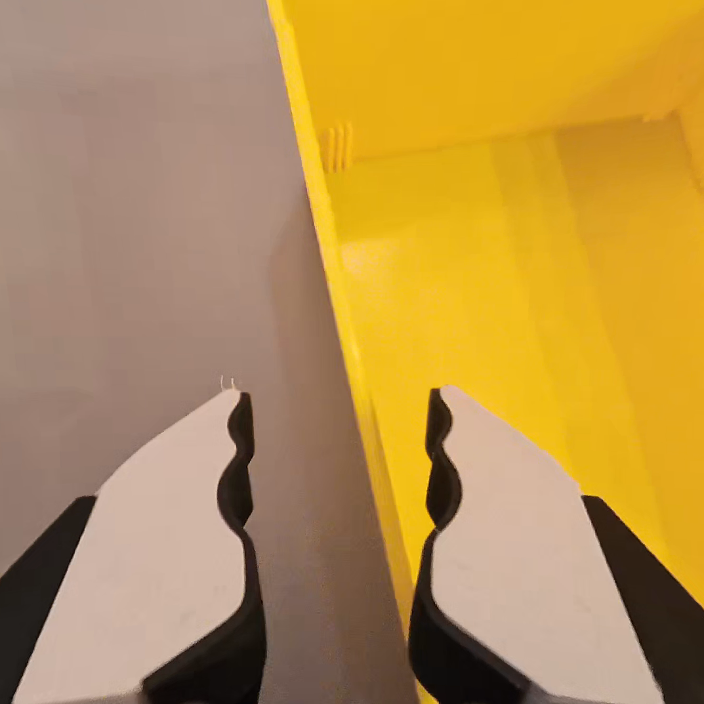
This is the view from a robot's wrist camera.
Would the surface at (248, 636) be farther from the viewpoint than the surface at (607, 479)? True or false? false
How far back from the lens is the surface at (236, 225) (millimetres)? Close to 253 millimeters.
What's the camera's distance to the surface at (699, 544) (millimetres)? 226 millimeters or so.
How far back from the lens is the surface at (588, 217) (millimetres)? It's 267 millimeters away.
